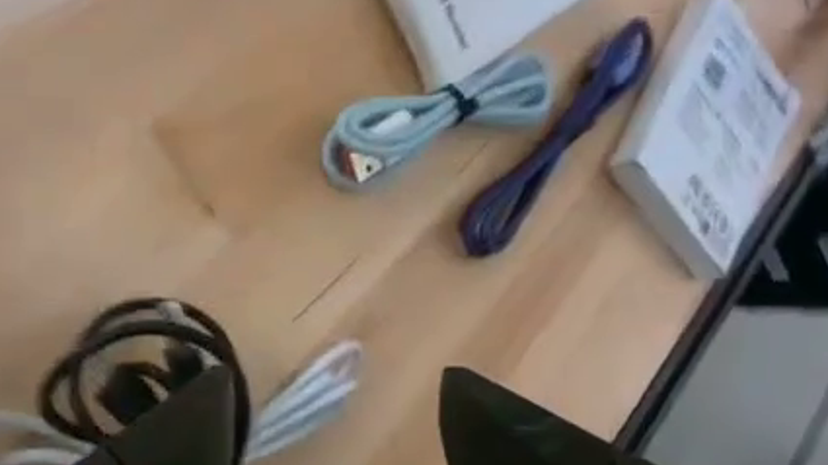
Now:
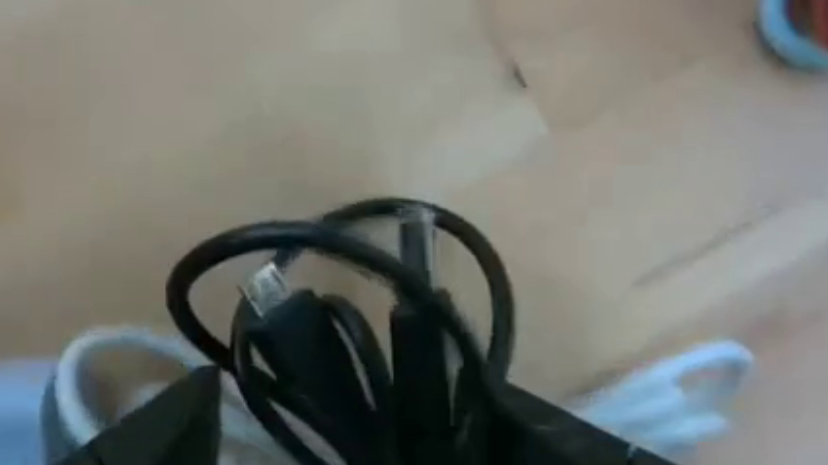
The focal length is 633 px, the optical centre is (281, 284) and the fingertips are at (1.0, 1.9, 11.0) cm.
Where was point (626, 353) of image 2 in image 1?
[298, 360]
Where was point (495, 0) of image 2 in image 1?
[189, 166]
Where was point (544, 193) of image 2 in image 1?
[235, 277]
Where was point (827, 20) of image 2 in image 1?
[351, 167]
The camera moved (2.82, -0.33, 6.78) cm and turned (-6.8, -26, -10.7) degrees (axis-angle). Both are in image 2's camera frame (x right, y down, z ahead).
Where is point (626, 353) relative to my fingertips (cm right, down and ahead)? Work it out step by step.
In image 1: (298, 360)
Lens distortion: small
With the camera's turn undone = (298, 360) rotated by (6.8, 26, 10.7) degrees = (598, 320)
Parallax in y = 320 - 353 = -33 px
Pixels from centre = 320 - 284 = 36 px
Depth = (focal length × move down - pixels from centre × move ahead) / parallax = (633 × (-0.33) - 36 × 6.78) / (-33) = (-208.89 - 244.08) / (-33) = -452.97 / (-33) = 13.7 cm
Right of the camera = (x - centre x) × depth / focal length = (626 - 281) × 13.7 / 633 = 7.5 cm
Down from the camera = (y - centre y) × depth / focal length = (353 - 284) × 13.7 / 633 = 1.5 cm
Offset = (right, down, depth) - fingertips = (7.5, 1.5, 13.7) - (1.0, 1.9, 11.0) = (6.5, -0.4, 2.7) cm
Between the fingers? no
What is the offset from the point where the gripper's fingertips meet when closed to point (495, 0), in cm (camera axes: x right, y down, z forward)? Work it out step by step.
In image 1: (189, 166)
Lens distortion: small
With the camera's turn undone = (189, 166) rotated by (6.8, 26, 10.7) degrees = (518, 90)
Parallax in y = 90 - 0 = 90 px
Pixels from centre = 90 - 284 = -194 px
Depth = (focal length × move down - pixels from centre × move ahead) / parallax = (633 × (-0.33) - (-194) × 6.78) / 90 = (-208.89 - (-1315.32)) / 90 = 1106.43 / 90 = 12.3 cm
Right of the camera = (x - centre x) × depth / focal length = (495 - 281) × 12.3 / 633 = 4.2 cm
Down from the camera = (y - centre y) × depth / focal length = (0 - 284) × 12.3 / 633 = -5.5 cm
Offset = (right, down, depth) - fingertips = (4.2, -5.5, 12.3) - (1.0, 1.9, 11.0) = (3.2, -7.4, 1.3) cm
Between the fingers? no
